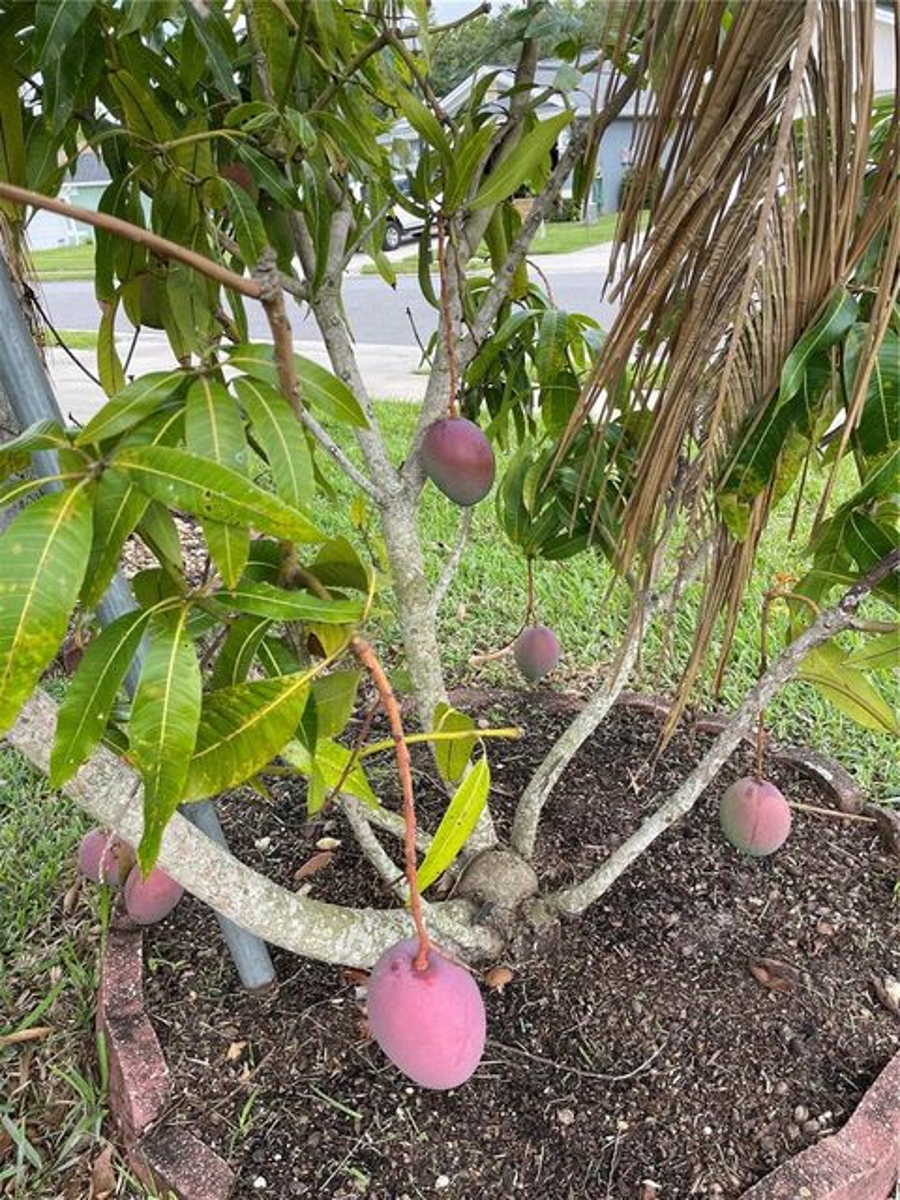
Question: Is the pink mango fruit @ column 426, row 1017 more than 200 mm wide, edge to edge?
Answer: No.

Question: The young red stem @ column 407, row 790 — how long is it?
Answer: Estimated 233 mm.

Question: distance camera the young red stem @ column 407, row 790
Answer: Roughly 968 mm from the viewpoint.

